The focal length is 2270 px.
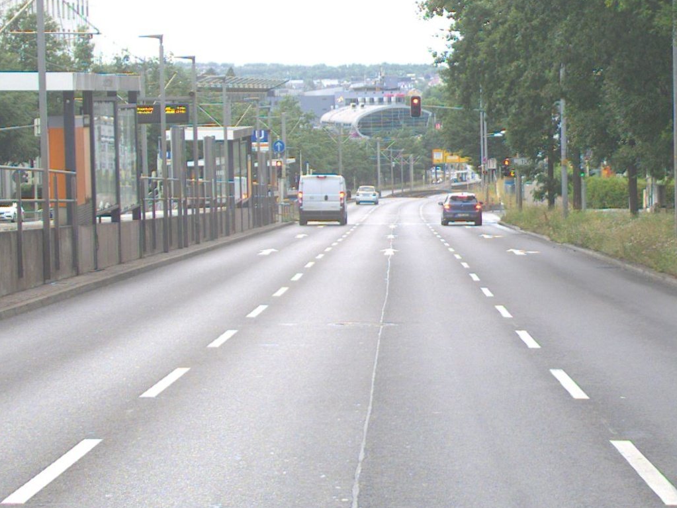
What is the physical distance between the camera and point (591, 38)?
49.7 m

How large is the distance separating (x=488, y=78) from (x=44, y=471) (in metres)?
67.2

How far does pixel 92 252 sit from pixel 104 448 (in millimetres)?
24875

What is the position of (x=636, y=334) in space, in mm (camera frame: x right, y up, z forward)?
(3357, -895, 25484)

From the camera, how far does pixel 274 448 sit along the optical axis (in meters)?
13.9

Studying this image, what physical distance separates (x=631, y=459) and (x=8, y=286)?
1851cm

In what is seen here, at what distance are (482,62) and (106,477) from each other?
6763cm

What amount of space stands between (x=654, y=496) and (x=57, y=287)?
23.3m

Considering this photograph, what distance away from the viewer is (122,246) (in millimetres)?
42550

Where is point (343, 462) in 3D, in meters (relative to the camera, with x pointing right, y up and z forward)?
(0.03, -1.20, 13.20)

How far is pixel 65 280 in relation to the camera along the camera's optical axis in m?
35.6

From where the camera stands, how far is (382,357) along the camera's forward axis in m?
21.8

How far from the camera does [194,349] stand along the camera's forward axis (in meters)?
23.0

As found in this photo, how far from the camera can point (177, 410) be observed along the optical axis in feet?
53.5

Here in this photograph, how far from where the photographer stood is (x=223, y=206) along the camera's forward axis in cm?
6422

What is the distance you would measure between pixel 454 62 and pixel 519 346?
55.9 meters

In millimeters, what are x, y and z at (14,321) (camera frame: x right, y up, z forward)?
(-3935, -815, 27749)

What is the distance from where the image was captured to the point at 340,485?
40.4 feet
